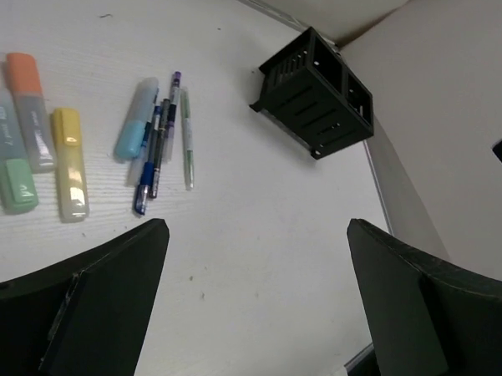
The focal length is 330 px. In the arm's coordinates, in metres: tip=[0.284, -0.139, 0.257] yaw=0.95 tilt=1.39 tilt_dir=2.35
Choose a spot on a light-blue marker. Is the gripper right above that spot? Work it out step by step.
Light-blue marker: pixel (137, 118)
Where the gripper would land: (87, 286)
Gap right in the picture ≈ 0.008 m
Gap up in the picture ≈ 0.194 m
Picture right, in the arm's axes = (cos(yaw), sin(yaw)) = (cos(0.95), sin(0.95)) = (0.582, 0.813)
Picture up, in the arm's axes = (-sin(yaw), cos(yaw)) = (-0.813, 0.582)
Move = gap right × picture right + gap up × picture up = 0.008 × (0.582, 0.813) + 0.194 × (-0.813, 0.582) = (-0.153, 0.119) m
Target = tip + move = (0.284, -0.139) + (-0.153, 0.119) = (0.131, -0.020) m
Distance to move = √((-0.153)² + 0.119²) = 0.194 m
Lined up (within 0.02 m)? 0.194 ≥ 0.02, so no
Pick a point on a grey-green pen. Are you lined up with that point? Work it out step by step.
Grey-green pen: pixel (188, 138)
Where the gripper would land: (87, 286)
Gap right in the picture ≈ 0.082 m
Gap up in the picture ≈ 0.204 m
Picture right, in the arm's axes = (cos(yaw), sin(yaw)) = (cos(0.95), sin(0.95)) = (0.582, 0.813)
Picture up, in the arm's axes = (-sin(yaw), cos(yaw)) = (-0.813, 0.582)
Move = gap right × picture right + gap up × picture up = 0.082 × (0.582, 0.813) + 0.204 × (-0.813, 0.582) = (-0.118, 0.185) m
Target = tip + move = (0.284, -0.139) + (-0.118, 0.185) = (0.166, 0.046) m
Distance to move = √((-0.118)² + 0.185²) = 0.219 m
Lined up (within 0.02 m)? 0.219 ≥ 0.02, so no
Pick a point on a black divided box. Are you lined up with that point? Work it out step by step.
Black divided box: pixel (316, 92)
Where the gripper would land: (87, 286)
Gap right in the picture ≈ 0.235 m
Gap up in the picture ≈ 0.309 m
Picture right, in the arm's axes = (cos(yaw), sin(yaw)) = (cos(0.95), sin(0.95)) = (0.582, 0.813)
Picture up, in the arm's axes = (-sin(yaw), cos(yaw)) = (-0.813, 0.582)
Move = gap right × picture right + gap up × picture up = 0.235 × (0.582, 0.813) + 0.309 × (-0.813, 0.582) = (-0.114, 0.371) m
Target = tip + move = (0.284, -0.139) + (-0.114, 0.371) = (0.170, 0.232) m
Distance to move = √((-0.114)² + 0.371²) = 0.388 m
Lined up (within 0.02 m)? 0.388 ≥ 0.02, so no
